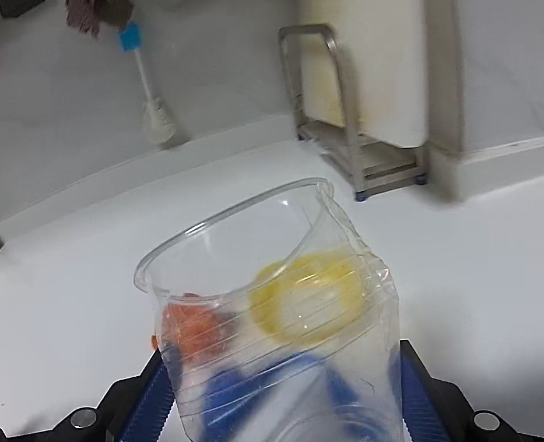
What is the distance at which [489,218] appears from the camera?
27.5 centimetres

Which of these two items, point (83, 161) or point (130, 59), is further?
point (83, 161)

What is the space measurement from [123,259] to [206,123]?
0.24 metres

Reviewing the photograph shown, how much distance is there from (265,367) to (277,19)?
1.519ft

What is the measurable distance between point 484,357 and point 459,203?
0.17m

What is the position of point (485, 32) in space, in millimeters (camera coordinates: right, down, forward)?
(181, -171, 241)

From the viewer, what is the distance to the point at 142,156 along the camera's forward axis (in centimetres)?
50.0

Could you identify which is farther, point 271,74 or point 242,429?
point 271,74

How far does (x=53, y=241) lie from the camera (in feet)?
1.44

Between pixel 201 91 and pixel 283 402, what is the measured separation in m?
0.46

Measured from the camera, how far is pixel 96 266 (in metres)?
0.35

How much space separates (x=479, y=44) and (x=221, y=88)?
0.34 metres

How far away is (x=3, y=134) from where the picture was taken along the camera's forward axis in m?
0.43

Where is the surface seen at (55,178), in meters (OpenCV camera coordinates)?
(-0.336, -0.076, 0.484)

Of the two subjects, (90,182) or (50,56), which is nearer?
(50,56)

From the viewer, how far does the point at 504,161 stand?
0.29 m

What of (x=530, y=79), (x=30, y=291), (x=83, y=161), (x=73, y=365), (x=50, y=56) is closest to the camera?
(x=73, y=365)

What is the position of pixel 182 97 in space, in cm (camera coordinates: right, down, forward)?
(-12.5, -17.6, 47.4)

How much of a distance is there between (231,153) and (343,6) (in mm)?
288

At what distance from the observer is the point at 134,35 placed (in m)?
0.40

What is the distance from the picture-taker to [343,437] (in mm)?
98

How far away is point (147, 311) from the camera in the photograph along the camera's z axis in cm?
27.2

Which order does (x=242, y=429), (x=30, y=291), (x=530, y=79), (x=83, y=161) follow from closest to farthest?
(x=242, y=429)
(x=530, y=79)
(x=30, y=291)
(x=83, y=161)
